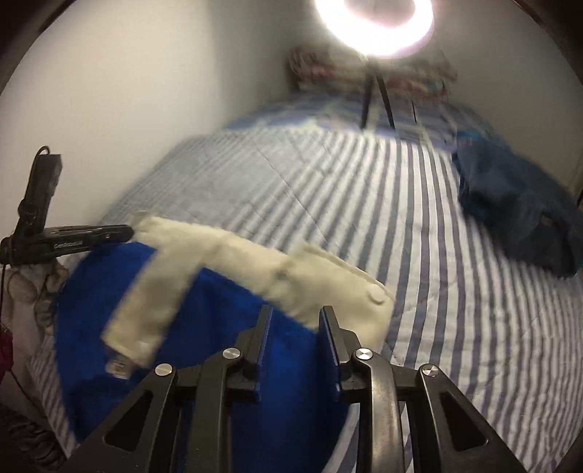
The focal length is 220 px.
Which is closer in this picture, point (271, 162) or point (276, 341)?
point (276, 341)

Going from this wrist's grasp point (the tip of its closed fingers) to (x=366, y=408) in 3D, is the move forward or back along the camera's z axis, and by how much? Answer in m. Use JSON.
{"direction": "back", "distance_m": 0.079}

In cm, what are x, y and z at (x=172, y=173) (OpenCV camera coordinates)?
(-23.5, -14.4, 36.9)

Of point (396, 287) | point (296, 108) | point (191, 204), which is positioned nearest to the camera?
point (396, 287)

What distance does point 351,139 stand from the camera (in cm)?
39.0

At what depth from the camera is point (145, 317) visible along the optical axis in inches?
5.24

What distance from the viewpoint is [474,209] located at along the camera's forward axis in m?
0.227

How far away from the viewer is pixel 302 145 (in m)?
0.379

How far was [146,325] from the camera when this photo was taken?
0.130 metres

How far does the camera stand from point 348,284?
15.0cm

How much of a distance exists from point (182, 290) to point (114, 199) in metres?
0.401

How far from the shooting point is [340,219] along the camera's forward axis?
245mm

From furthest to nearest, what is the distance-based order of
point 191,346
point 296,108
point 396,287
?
point 296,108 → point 396,287 → point 191,346

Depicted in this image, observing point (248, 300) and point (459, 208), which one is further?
point (459, 208)

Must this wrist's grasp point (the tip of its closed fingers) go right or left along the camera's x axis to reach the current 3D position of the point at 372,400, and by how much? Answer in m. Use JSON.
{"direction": "right", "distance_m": 0.022}

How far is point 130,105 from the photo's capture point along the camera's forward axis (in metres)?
0.341

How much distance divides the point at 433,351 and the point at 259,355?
149 mm

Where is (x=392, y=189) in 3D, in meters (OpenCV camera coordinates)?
(0.135, -0.080, 0.277)

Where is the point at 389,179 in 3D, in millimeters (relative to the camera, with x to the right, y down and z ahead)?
(139, -99, 293)

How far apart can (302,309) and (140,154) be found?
1.788 ft

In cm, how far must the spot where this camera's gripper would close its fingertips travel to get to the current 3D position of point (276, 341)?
2.4

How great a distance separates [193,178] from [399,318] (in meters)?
0.361

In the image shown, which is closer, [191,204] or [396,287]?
[396,287]

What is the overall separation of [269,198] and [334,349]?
0.231 m

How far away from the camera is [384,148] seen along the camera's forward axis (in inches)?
14.05

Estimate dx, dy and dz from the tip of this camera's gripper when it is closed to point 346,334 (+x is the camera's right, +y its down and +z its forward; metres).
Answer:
(0.022, 0.001, -0.040)

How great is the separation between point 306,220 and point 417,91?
897mm
